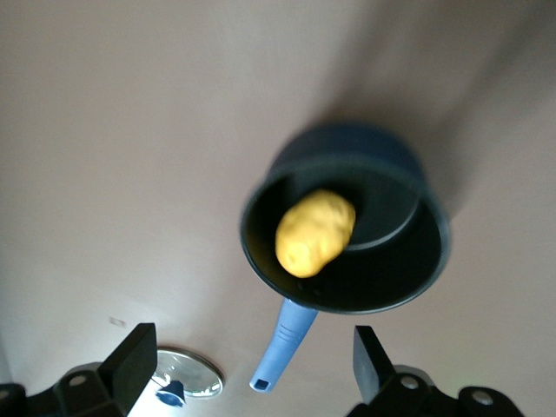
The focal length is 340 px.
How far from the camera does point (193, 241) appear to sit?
443mm

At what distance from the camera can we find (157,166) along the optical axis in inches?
15.02

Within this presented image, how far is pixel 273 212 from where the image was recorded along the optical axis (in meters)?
0.351

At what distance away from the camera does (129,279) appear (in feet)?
1.725

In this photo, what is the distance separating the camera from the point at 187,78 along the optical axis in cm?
31.4

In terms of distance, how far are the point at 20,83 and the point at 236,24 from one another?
25.4 centimetres

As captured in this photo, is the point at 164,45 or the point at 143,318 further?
the point at 143,318

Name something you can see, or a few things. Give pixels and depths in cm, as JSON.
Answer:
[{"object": "potato", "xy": [316, 234], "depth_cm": 30.5}, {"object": "pot", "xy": [392, 268], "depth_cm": 33.6}]

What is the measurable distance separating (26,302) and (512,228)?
0.808 metres

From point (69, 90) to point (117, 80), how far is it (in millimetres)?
62

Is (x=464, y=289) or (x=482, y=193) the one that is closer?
(x=482, y=193)

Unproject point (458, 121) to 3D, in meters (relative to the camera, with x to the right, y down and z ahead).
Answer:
(0.152, -0.076, 0.285)

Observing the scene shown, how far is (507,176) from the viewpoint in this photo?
0.304m

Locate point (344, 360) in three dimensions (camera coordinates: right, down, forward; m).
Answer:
(0.102, 0.238, 0.530)

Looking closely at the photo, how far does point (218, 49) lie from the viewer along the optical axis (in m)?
0.292

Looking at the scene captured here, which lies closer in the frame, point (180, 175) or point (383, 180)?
point (383, 180)

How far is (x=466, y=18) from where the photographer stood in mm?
243

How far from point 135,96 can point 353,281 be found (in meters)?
0.289
